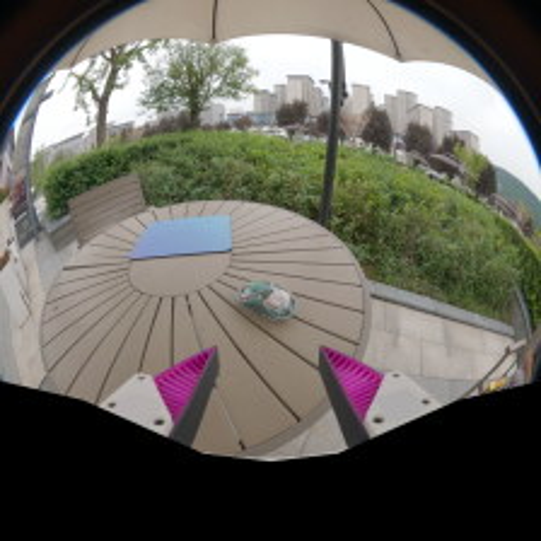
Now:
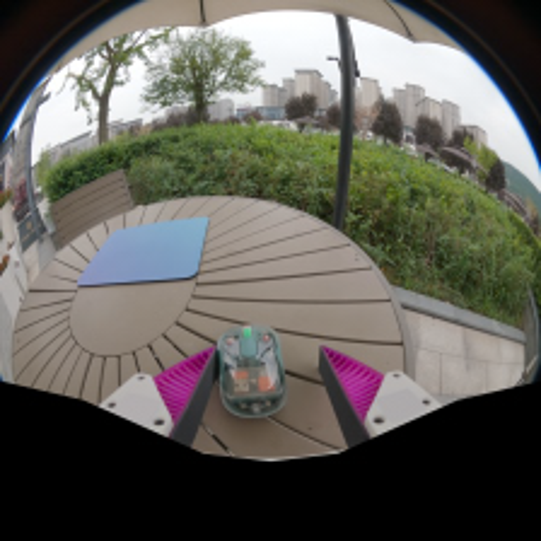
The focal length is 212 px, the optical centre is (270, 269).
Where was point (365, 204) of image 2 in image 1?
[349, 209]
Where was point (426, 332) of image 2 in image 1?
[405, 321]
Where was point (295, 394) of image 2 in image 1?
[301, 305]
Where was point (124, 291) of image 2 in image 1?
[177, 260]
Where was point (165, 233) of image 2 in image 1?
[198, 225]
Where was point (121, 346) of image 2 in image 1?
[186, 289]
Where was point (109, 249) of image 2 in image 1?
[151, 235]
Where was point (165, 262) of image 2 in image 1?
[206, 242]
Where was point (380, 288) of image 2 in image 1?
[348, 259]
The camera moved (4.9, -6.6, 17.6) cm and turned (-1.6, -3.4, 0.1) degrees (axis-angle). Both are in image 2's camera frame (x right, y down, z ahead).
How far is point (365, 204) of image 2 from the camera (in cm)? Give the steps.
In image 1: (349, 209)
Lens distortion: too large to triangulate
Estimated depth ≈ 138.1 cm
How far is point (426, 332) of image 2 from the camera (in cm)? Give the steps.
In image 1: (405, 321)
Lens distortion: too large to triangulate
Estimated depth ≈ 106.6 cm
